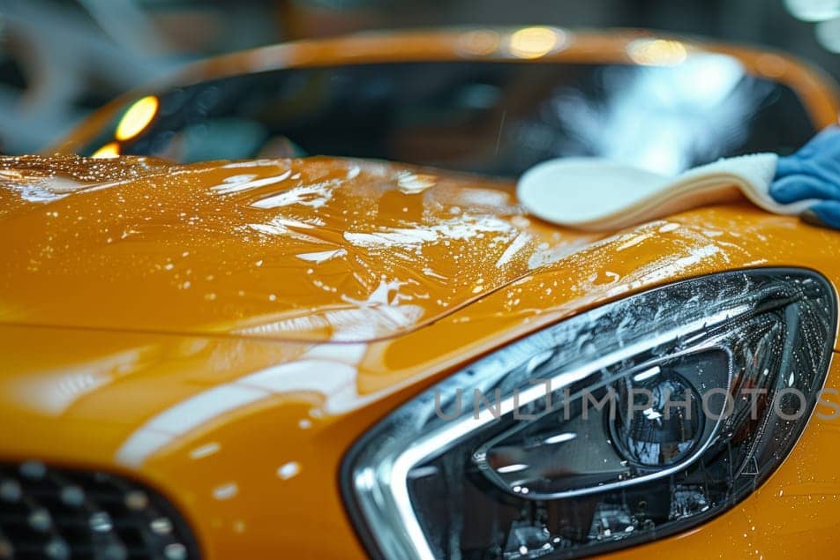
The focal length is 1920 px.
Tell me the distance between the camera and the white microfiber towel at (666, 195). -> Estimated at 2.12 metres.
What is the depth value of the car windshield at (471, 115)? -> About 2.95 metres from the camera.
Please compute the straight-line distance between the car windshield at (471, 115) and the surface at (455, 542). -> Approximately 1.39 metres.
Tell me the distance from the viewpoint to the headlight lens at (596, 429). -> Close to 1.75 metres.
what is distance of the surface at (450, 305) to the camera -> 1.78 metres, roughly.
How far does the camera sit from the surface at (296, 558)? -> The depth is 1.64 metres.
